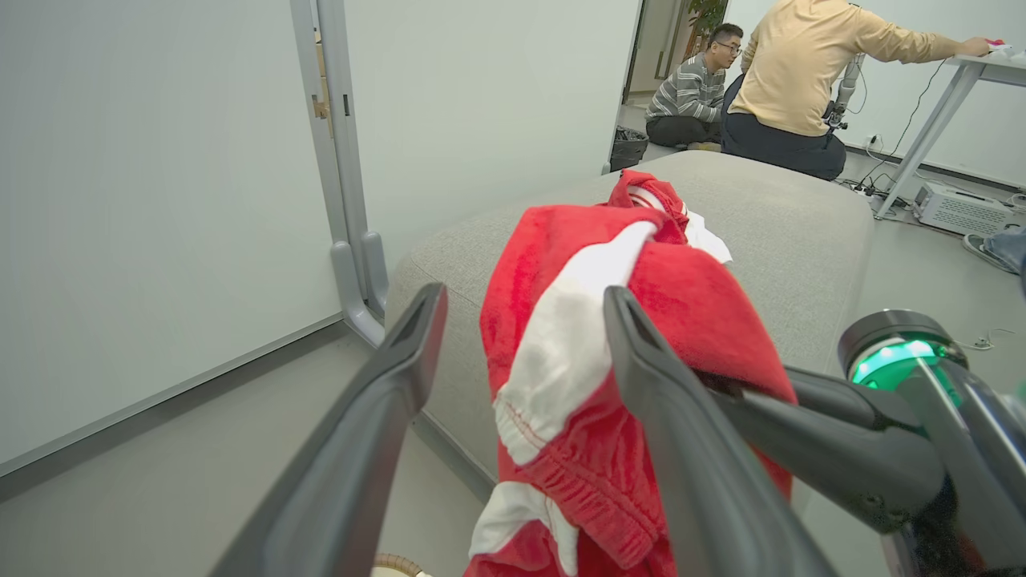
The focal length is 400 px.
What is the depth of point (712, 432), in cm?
6.0
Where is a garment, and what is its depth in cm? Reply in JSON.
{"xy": [810, 34], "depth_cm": 154.0}
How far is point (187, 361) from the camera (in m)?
0.625
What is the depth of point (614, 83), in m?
1.233
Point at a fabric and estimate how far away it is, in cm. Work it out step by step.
Location: (689, 94)
Opposite edges: (684, 115), (687, 60)
Apparent size = √((687 − 684)² + (115 − 60)²) = 55 px
Actual size ≈ 32.7 cm
Distance from the camera = focal length × actual size ÷ apparent size = 400 × 32.7 ÷ 55 = 237.8 cm
